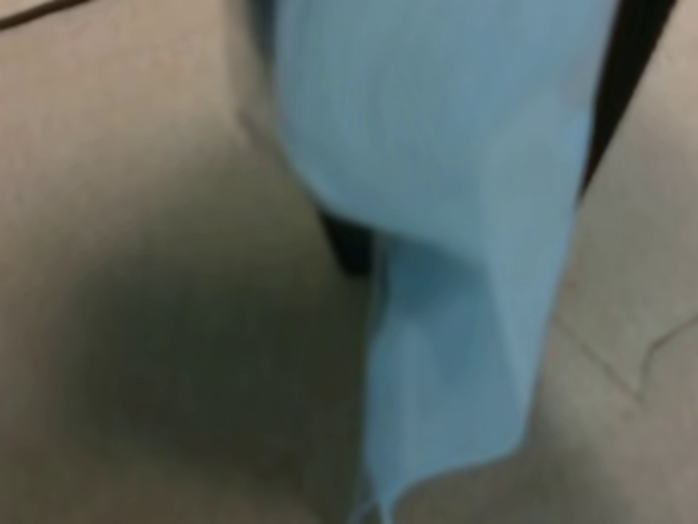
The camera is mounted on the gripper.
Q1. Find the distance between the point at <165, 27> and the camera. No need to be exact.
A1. 5 inches

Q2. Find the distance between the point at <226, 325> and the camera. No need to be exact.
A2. 4 inches

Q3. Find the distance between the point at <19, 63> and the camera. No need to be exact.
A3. 5 inches

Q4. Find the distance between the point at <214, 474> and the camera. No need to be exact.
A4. 4 inches

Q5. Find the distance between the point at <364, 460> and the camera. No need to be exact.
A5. 4 inches

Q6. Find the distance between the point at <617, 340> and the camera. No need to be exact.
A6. 4 inches

